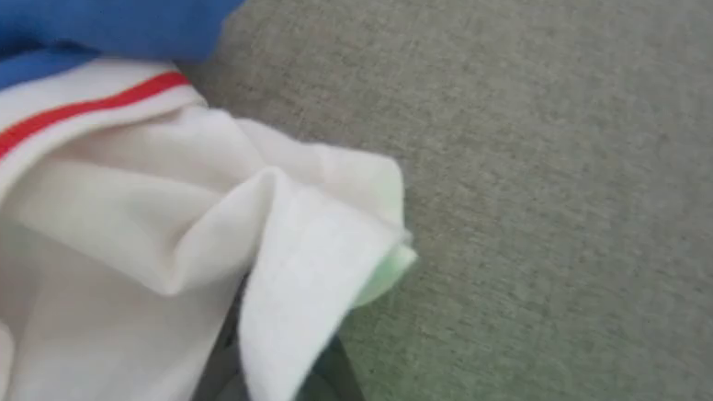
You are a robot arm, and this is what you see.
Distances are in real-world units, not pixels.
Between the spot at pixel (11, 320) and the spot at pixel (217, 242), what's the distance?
2 in
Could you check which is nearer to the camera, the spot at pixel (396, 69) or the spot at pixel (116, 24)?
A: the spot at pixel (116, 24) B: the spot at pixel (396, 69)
A
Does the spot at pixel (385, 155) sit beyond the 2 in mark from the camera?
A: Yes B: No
A
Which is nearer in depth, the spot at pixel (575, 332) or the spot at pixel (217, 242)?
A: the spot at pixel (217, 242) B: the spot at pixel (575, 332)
A
